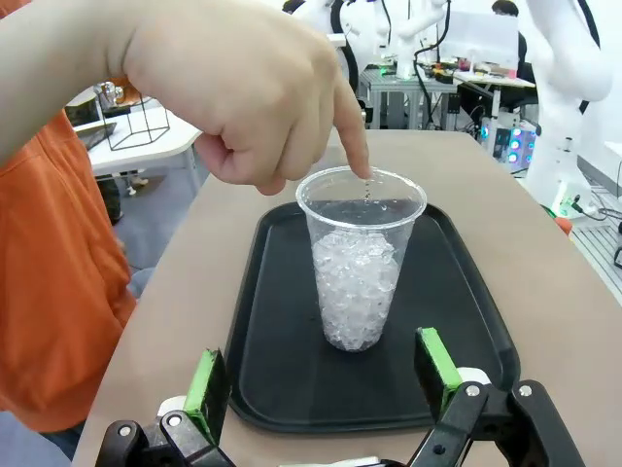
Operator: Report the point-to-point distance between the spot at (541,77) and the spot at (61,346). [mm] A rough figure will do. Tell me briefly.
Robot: ~977 mm
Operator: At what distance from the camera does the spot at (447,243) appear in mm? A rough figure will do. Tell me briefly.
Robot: 451 mm.
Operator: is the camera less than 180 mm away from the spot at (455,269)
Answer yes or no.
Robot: No
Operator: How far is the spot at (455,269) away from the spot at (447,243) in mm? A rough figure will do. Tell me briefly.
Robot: Looks like 52 mm.
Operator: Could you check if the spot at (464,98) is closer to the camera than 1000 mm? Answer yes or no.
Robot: No
